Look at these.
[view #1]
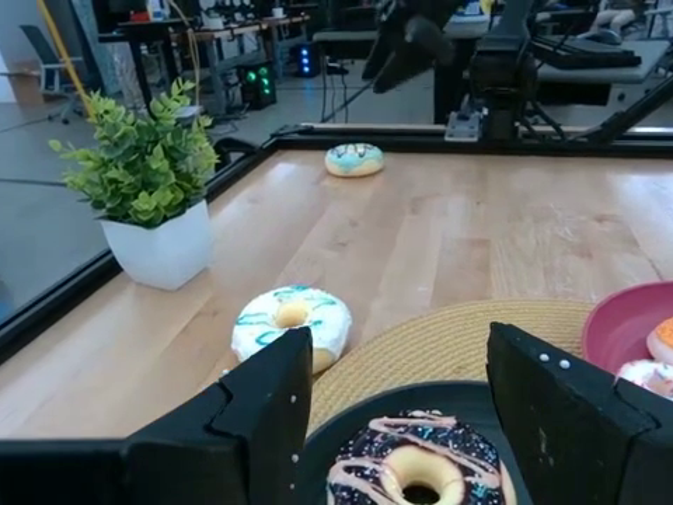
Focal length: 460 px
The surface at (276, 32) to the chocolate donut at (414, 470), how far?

Straight line: 529.2 cm.

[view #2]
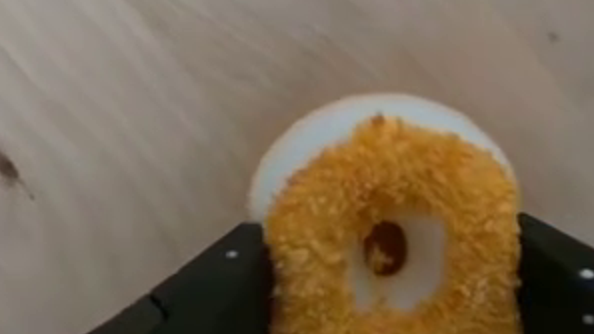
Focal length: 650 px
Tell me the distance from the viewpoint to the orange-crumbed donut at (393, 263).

Somewhere near 10.1 cm.

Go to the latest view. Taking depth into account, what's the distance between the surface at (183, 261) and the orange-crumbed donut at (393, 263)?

Roughly 3.8 cm in a straight line.

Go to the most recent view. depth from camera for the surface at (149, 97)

Looks like 11.3 cm.

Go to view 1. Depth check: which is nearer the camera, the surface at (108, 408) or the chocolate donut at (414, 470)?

The chocolate donut at (414, 470) is nearer the lens.

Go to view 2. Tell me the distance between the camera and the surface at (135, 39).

11.1 cm or so.

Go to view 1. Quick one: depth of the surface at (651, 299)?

32.4 cm, roughly.

